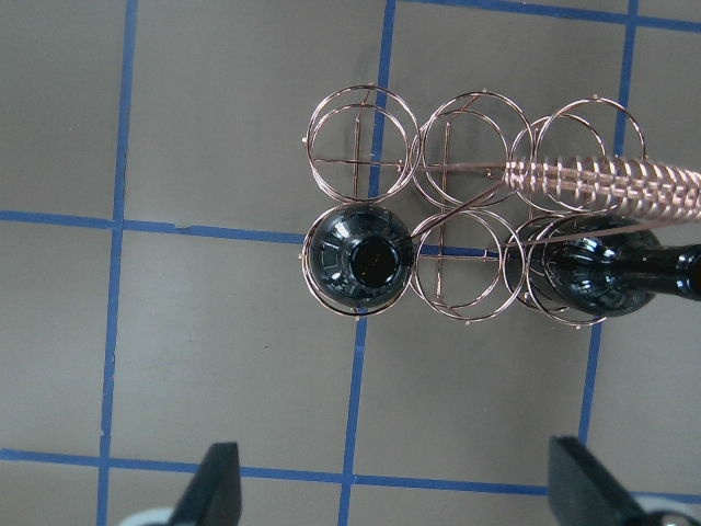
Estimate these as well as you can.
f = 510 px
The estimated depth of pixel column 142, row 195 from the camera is 48.9 cm.
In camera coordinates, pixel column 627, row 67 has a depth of 49.6 cm.
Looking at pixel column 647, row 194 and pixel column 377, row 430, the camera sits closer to pixel column 647, row 194.
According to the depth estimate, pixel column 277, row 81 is 48.5 cm from the camera.
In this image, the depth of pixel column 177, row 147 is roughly 48.7 cm.
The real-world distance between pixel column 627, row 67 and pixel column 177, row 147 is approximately 44.6 cm.
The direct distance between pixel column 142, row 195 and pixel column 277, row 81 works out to 17.0 cm.
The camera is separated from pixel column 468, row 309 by 50.8 cm.
